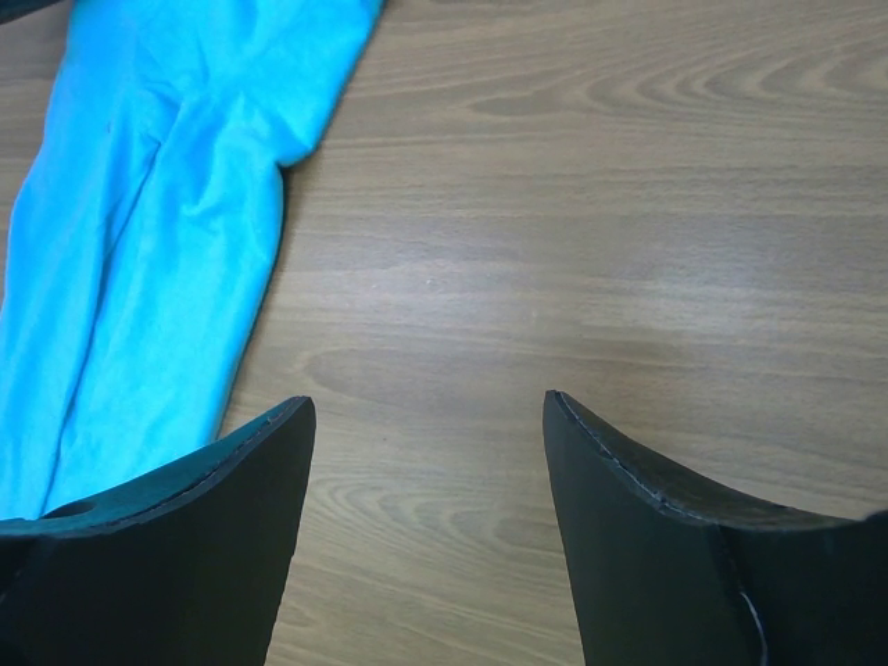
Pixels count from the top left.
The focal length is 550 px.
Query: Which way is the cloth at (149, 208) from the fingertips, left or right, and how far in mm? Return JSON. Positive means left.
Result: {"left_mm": 181}
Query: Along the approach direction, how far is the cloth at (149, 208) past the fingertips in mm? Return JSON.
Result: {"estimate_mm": 201}
